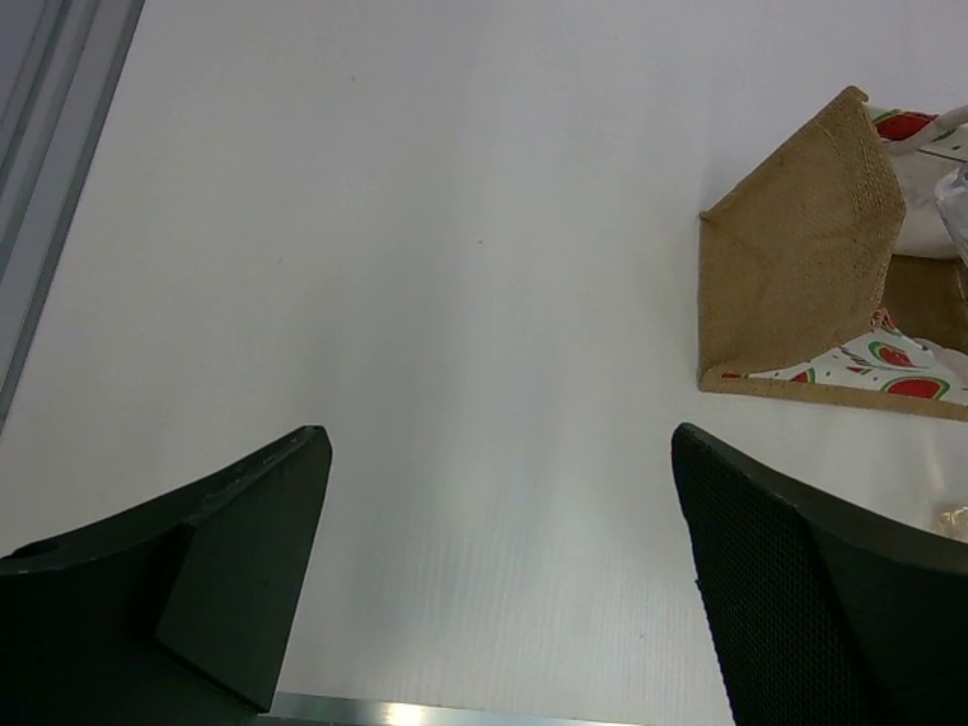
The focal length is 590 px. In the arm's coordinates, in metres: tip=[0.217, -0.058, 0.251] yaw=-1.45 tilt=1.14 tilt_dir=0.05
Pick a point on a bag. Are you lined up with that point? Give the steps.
Bag: at (802, 271)
Spot straight below the gripper: (442, 490)
Gap right in the picture ≈ 0.196 m
Gap up in the picture ≈ 0.118 m
Picture right, in the arm's axes = (cos(yaw), sin(yaw)) = (cos(-1.45), sin(-1.45)) = (0.121, -0.993)
Picture up, in the arm's axes = (-sin(yaw), cos(yaw)) = (0.993, 0.121)
Move = gap right · picture right + gap up · picture up = 0.196 · (0.121, -0.993) + 0.118 · (0.993, 0.121) = (0.141, -0.180) m
Target = tip + move = (0.217, -0.058) + (0.141, -0.180) = (0.358, -0.238) m
Length of the move = √(0.141² + (-0.180)²) = 0.229 m
Lined up (within 0.02 m)? 0.229 ≥ 0.02, so no
